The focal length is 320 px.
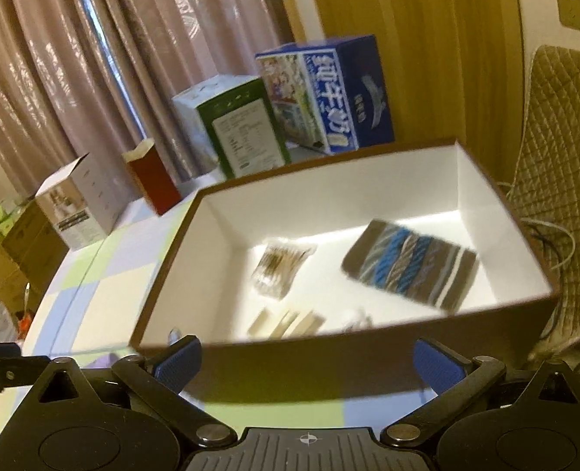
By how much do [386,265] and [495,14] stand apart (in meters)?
0.70

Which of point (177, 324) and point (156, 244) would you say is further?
point (156, 244)

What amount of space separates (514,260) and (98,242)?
813 millimetres

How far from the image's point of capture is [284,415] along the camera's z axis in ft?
0.93

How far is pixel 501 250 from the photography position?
0.886 feet

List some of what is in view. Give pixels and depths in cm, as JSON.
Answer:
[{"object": "blue milk carton", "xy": [330, 95], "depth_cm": 51.9}, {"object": "cream hair clip", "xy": [287, 323], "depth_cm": 36.4}, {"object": "green carton", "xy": [239, 127], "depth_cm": 53.2}, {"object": "striped knitted pouch", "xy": [411, 267], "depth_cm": 34.4}, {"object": "brown box", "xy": [308, 373], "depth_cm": 23.9}, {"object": "curtains", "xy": [91, 56], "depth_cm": 116.9}]

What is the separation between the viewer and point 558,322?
20.62 inches

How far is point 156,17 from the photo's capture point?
3.735 ft

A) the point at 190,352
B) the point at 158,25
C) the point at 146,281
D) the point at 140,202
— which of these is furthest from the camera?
the point at 158,25

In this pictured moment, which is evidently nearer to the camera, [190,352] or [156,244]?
[190,352]

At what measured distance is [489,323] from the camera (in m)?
0.18

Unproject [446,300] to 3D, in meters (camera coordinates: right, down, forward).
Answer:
(0.162, 0.065, 0.302)

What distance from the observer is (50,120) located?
1286mm

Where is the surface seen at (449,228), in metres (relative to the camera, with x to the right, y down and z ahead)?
(0.212, -0.012, 0.396)

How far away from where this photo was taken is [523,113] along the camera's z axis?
0.68 meters

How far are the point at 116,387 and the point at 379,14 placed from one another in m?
0.72

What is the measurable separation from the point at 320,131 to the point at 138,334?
0.50m

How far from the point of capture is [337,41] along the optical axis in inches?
18.67
